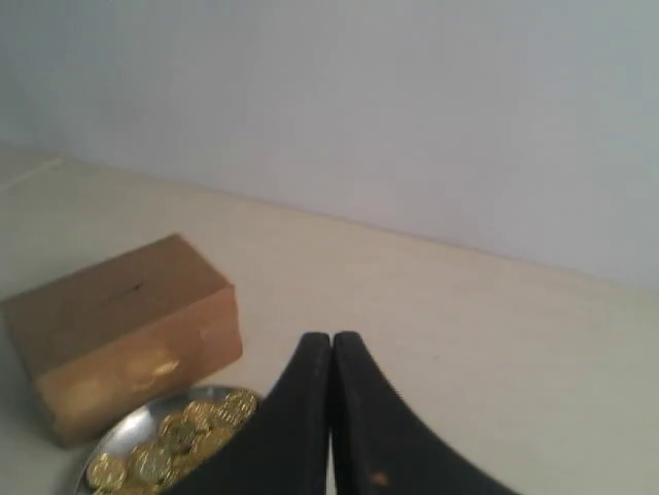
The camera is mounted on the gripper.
Estimate the distance between the fingertips and the box at (124, 320). Give it in m. Format: JSON
=> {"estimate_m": 0.398}
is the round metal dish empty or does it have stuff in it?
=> It has stuff in it
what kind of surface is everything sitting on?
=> Everything is on a pale, plain, flat surface with a light wall behind it.
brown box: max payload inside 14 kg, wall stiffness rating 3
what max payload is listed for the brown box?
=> The listed max payload for the brown box is 14 kg.
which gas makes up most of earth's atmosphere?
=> Nitrogen
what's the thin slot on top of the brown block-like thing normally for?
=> A slot like that is normally for dropping coins through.
